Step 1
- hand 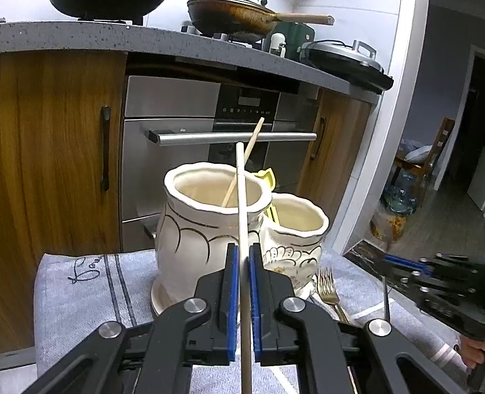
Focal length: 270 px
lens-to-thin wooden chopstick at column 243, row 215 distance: 14 centimeters
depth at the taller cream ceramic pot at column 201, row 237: 19 centimeters
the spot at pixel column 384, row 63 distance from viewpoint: 96 centimeters
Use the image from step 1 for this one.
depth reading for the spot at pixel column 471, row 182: 296 centimeters
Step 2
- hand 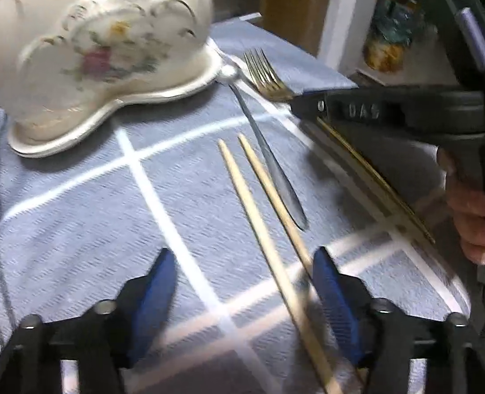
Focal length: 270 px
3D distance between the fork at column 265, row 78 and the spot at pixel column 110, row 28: 14 centimeters
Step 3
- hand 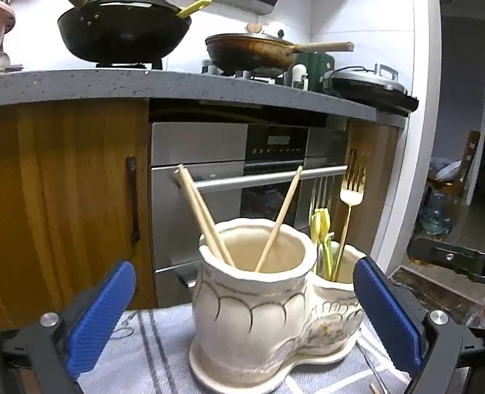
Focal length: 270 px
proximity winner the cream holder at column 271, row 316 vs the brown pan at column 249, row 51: the cream holder
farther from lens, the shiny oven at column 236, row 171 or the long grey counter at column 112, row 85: the shiny oven
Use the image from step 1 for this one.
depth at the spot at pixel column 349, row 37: 105 centimeters
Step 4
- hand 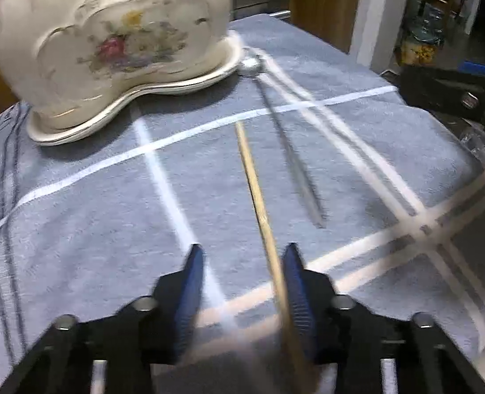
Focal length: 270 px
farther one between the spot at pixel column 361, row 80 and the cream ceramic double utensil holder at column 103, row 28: the spot at pixel column 361, row 80
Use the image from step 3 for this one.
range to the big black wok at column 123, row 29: 47 centimeters
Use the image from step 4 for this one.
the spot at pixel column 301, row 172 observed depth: 16 centimeters
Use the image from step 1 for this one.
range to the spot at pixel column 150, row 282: 29 centimeters
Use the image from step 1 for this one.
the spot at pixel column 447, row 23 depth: 221 centimeters
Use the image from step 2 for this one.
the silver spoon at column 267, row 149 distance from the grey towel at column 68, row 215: 14 centimeters
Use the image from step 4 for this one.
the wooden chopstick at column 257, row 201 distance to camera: 15 centimeters
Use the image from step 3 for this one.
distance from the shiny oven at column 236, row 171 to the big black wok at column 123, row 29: 40 centimeters
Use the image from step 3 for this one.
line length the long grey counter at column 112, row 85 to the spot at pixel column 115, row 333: 33 centimeters
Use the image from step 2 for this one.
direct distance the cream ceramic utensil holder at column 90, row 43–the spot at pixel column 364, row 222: 20 centimeters
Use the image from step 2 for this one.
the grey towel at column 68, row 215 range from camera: 15 centimeters
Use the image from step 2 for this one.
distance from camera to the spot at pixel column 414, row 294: 13 centimeters
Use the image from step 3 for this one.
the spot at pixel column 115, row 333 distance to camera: 26 centimeters
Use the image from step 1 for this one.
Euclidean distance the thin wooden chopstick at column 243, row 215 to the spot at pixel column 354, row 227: 125 centimeters
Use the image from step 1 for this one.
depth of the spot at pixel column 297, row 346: 7 centimeters
